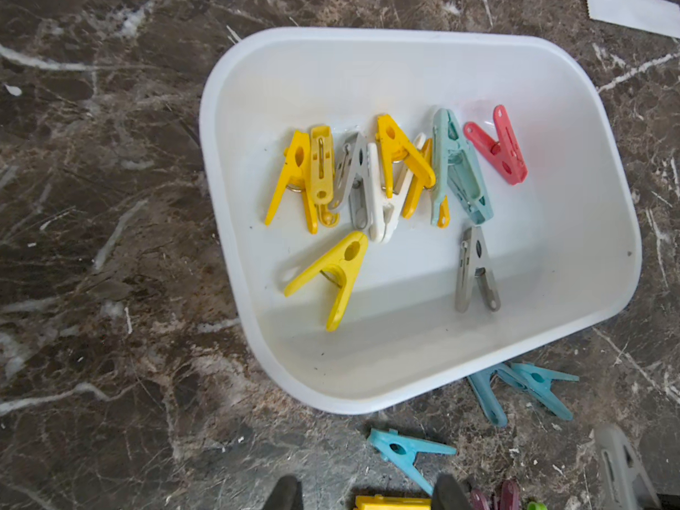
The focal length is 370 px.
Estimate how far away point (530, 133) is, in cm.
27.6
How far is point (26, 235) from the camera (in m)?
0.17
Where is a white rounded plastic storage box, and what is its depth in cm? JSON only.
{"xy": [580, 276], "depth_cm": 25.8}
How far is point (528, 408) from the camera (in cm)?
26.4
